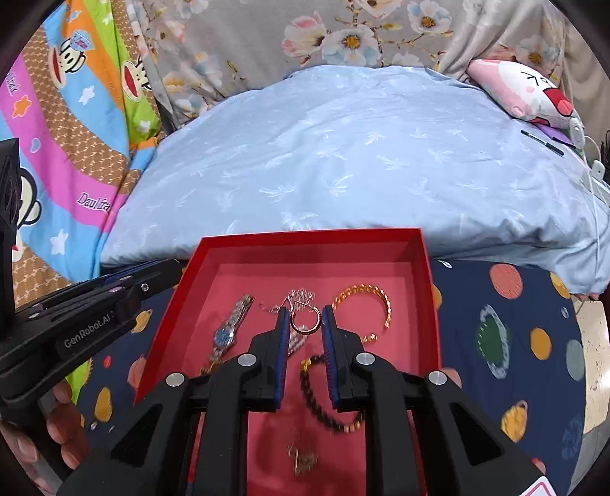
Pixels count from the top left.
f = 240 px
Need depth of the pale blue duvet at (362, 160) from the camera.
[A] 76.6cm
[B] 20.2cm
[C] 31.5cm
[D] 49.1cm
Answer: C
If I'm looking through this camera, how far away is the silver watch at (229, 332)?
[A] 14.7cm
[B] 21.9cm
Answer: B
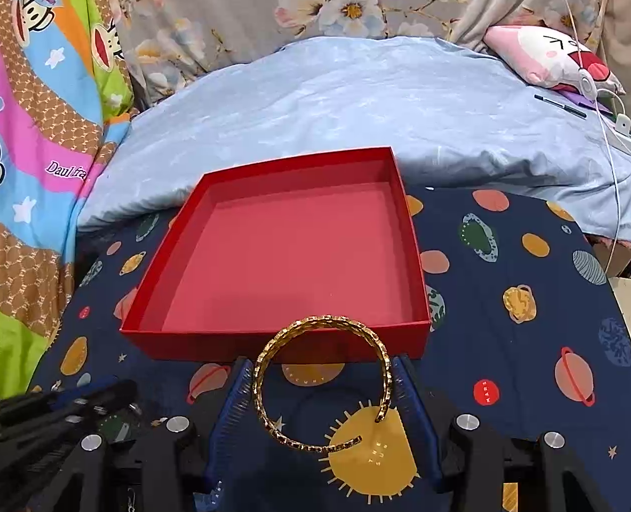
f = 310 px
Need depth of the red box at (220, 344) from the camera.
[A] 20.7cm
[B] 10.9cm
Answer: A
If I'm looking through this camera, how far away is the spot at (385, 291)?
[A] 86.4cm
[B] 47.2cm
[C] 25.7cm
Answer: C
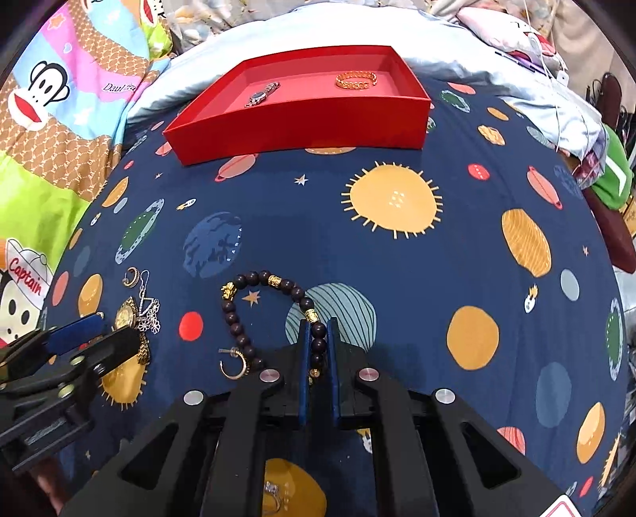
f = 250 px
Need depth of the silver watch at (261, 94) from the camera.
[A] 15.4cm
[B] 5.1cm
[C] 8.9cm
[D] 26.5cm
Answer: D
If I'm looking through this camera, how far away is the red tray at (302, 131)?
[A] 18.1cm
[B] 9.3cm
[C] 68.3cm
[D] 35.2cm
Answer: A
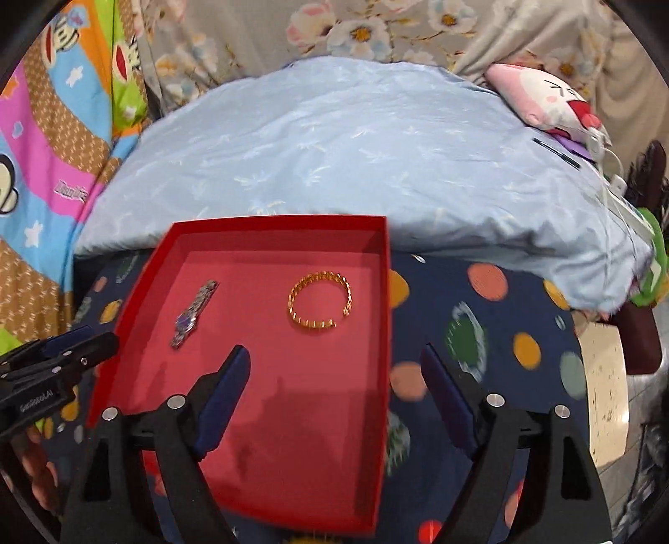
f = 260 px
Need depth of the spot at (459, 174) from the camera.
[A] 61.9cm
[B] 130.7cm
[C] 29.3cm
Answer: C
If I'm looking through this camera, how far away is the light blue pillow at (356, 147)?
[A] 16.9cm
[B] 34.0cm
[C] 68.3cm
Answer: B
